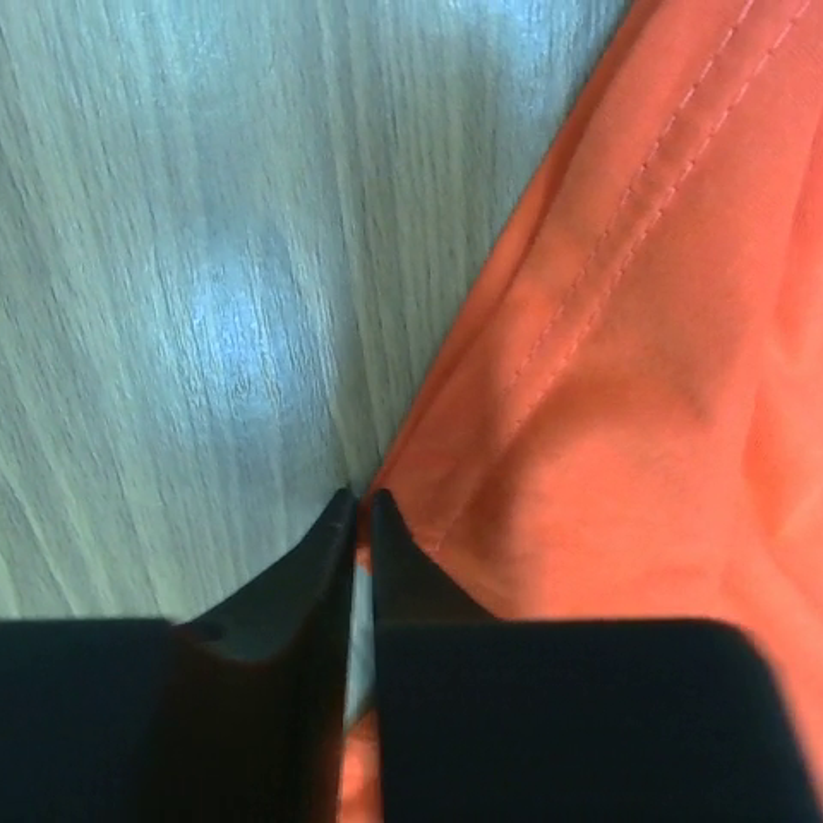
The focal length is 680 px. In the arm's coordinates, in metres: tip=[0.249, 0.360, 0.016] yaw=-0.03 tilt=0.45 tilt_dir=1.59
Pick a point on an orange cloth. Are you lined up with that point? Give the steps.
Orange cloth: pixel (671, 419)
Going straight down, the gripper lands at: (361, 499)
Gap right in the picture ≈ 0.063 m
Gap up in the picture ≈ 0.023 m
Picture right, in the arm's axes = (cos(yaw), sin(yaw)) = (cos(-0.03), sin(-0.03)) = (1.000, -0.030)
Picture up, in the arm's axes = (-sin(yaw), cos(yaw)) = (0.030, 1.000)
Move = gap right × picture right + gap up × picture up = 0.063 × (1.000, -0.030) + 0.023 × (0.030, 1.000) = (0.064, 0.021) m
Goal = tip + move = (0.249, 0.360) + (0.064, 0.021) = (0.313, 0.381) m
Length of the move = √(0.064² + 0.021²) = 0.067 m
Lined up (within 0.02 m)? 0.067 ≥ 0.02, so no
